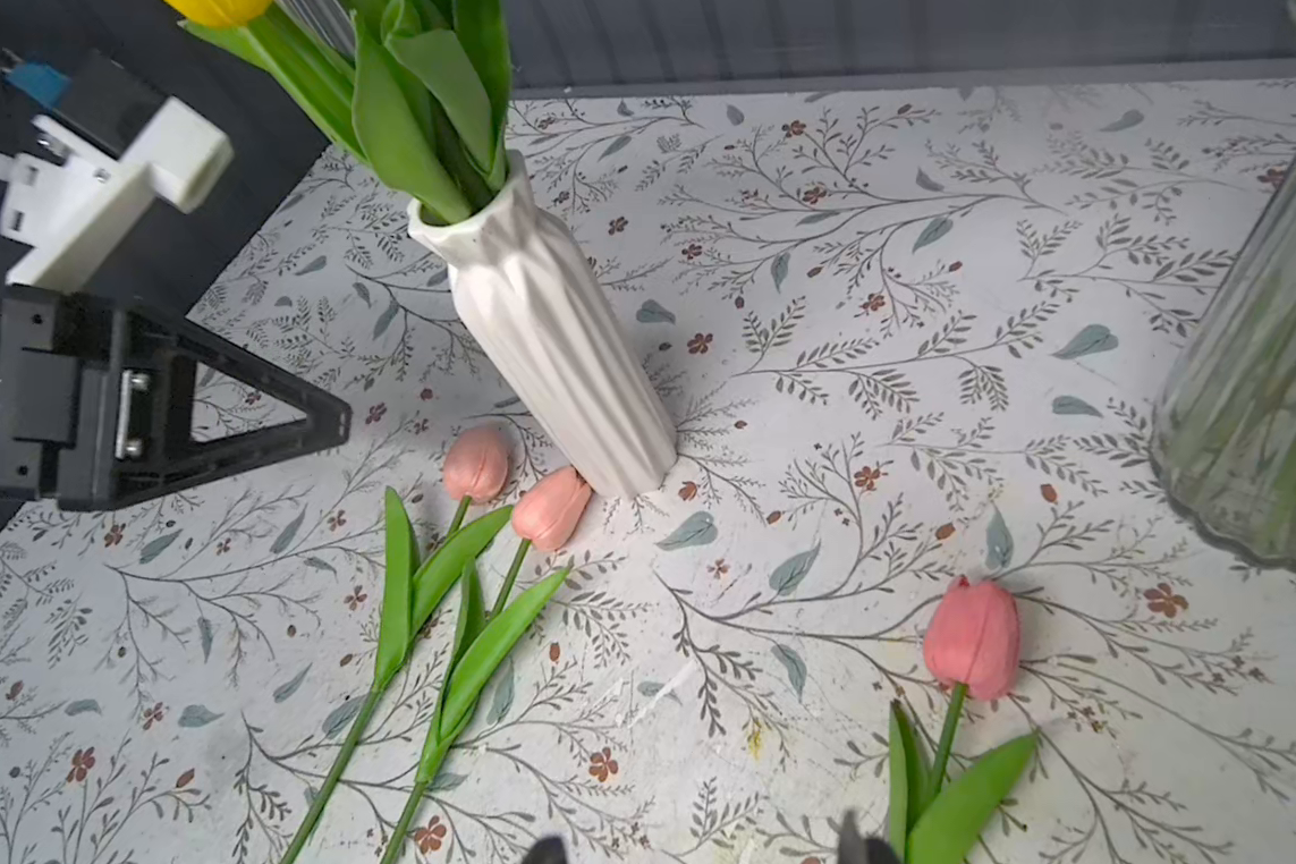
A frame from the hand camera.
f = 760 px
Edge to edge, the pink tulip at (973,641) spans 3.5 cm.
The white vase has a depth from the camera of 32.1 cm.
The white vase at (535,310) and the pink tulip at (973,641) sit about 21.7 cm from each other.
